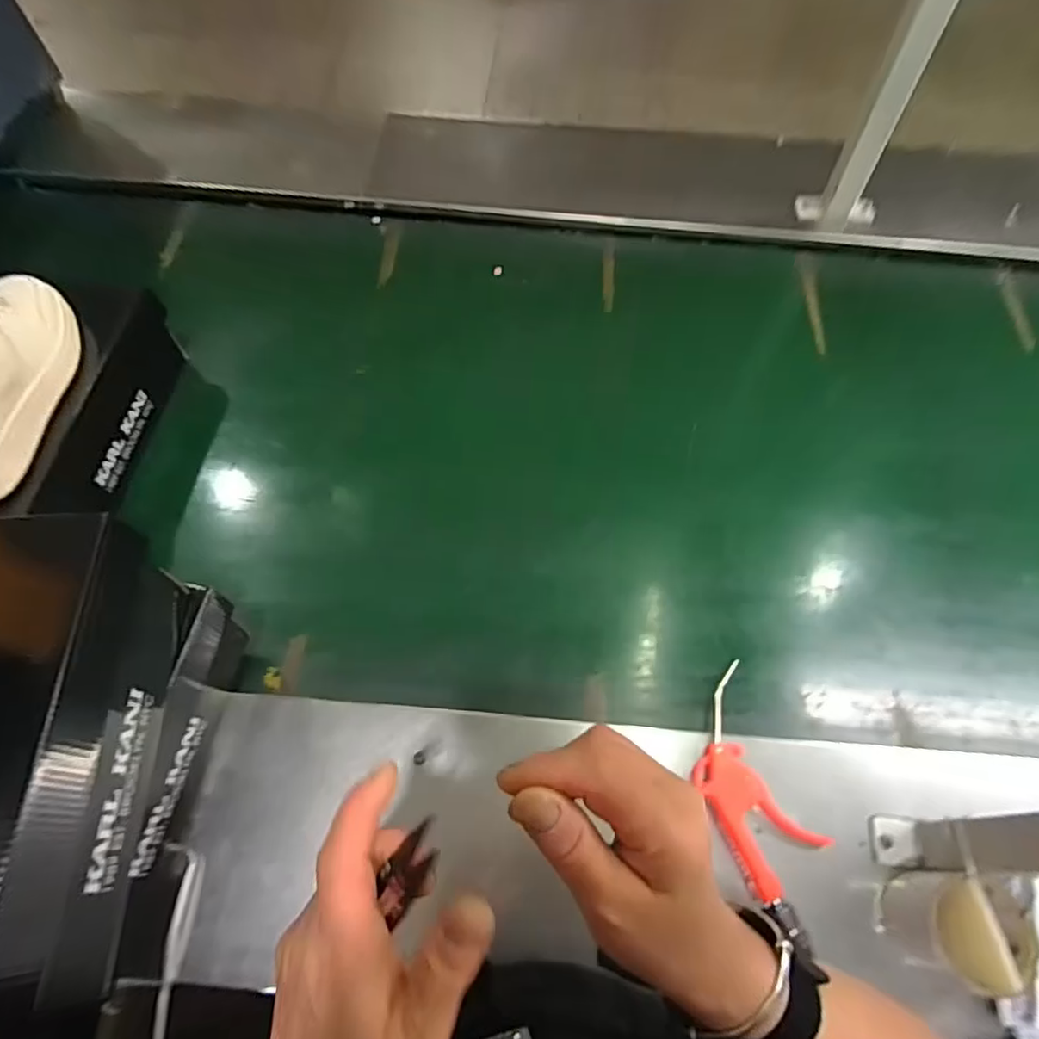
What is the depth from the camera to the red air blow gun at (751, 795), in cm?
55.2
